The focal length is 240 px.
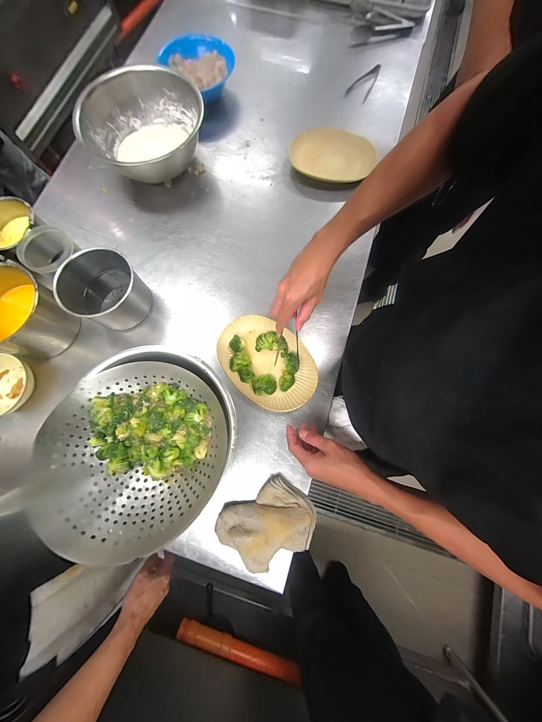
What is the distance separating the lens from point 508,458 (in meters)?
0.170

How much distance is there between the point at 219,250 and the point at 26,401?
54.8 centimetres

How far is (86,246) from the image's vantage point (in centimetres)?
60.4

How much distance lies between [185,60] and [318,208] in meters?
0.585

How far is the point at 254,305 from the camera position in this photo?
592 mm

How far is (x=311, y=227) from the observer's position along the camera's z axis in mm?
614

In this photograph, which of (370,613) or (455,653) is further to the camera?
(455,653)

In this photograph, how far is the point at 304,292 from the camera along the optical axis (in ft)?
1.253

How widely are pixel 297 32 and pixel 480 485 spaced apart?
131.5cm

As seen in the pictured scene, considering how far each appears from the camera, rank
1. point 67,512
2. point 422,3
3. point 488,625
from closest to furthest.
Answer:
point 67,512 → point 422,3 → point 488,625

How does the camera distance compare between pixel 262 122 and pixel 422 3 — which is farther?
pixel 422 3

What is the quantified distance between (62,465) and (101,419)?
87 mm

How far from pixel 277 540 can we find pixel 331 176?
0.850 m

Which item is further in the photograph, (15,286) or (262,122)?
(262,122)

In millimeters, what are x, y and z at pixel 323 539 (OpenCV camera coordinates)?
(256, 868, 1145)

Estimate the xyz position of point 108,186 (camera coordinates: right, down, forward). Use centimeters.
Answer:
(-43.9, -47.3, 63.7)

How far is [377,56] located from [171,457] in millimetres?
1289

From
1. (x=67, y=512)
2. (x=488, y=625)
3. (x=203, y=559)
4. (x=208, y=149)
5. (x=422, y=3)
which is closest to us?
(x=67, y=512)

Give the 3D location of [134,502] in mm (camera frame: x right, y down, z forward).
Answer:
(-230, 238, 397)

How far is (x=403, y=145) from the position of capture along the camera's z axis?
322mm

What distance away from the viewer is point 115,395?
0.439 m

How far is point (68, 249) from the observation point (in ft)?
1.739

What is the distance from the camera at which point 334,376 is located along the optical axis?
52.8 centimetres
